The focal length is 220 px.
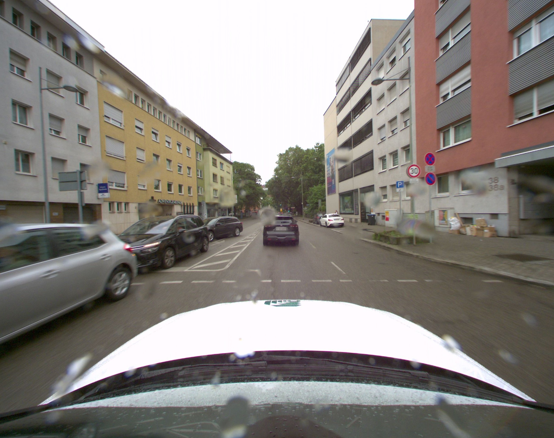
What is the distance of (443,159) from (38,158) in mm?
25548

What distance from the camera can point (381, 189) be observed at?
68.5ft

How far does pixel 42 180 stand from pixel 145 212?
10.4 metres

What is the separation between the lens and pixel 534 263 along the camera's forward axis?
20.2 ft

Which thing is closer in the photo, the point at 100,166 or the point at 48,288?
the point at 48,288

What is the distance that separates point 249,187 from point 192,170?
1143 inches

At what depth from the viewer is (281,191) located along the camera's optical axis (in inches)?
2825

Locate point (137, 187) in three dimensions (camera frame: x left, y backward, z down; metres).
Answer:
(14.66, -23.24, -3.27)

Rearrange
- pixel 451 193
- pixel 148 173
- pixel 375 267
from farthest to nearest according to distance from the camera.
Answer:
pixel 148 173 → pixel 451 193 → pixel 375 267

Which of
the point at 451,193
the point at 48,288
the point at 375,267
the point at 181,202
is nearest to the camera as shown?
the point at 48,288

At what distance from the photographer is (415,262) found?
301 inches

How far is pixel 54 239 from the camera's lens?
332 cm

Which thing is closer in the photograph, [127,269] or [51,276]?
[51,276]

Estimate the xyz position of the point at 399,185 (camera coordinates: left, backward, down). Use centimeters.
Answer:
(-750, -1338, -201)

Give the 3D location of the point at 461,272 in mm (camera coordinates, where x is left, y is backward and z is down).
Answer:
(-5438, -6455, 1561)

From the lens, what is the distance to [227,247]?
446 inches

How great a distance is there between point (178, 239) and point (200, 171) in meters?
32.8

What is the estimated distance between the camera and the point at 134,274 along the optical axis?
466 cm

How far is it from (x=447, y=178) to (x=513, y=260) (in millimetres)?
8920

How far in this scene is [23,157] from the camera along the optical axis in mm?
14525

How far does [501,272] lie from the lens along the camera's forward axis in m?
5.90

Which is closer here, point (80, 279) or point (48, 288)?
point (48, 288)

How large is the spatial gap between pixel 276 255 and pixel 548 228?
1241 centimetres
